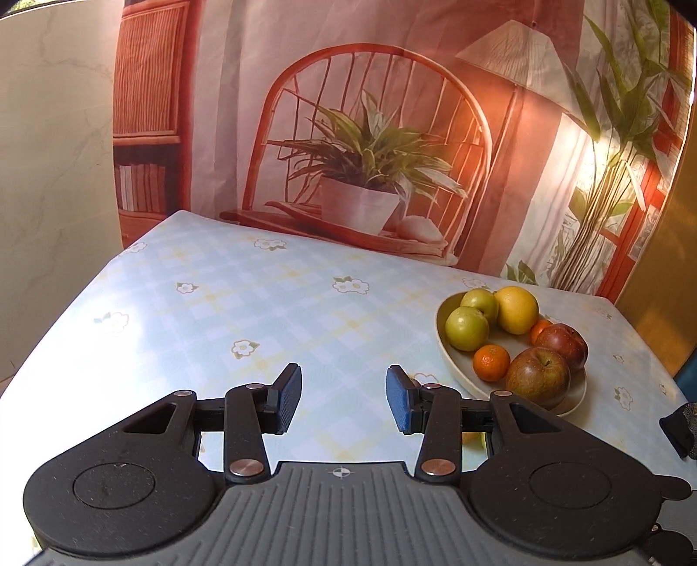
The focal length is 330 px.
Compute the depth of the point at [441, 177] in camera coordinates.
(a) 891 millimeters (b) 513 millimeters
(b)
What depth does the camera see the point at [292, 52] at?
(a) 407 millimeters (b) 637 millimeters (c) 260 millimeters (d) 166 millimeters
(a)
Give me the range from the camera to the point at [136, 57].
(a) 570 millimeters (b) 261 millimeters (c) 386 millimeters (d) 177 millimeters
(c)
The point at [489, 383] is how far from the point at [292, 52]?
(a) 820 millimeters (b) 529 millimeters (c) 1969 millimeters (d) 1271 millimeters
(b)
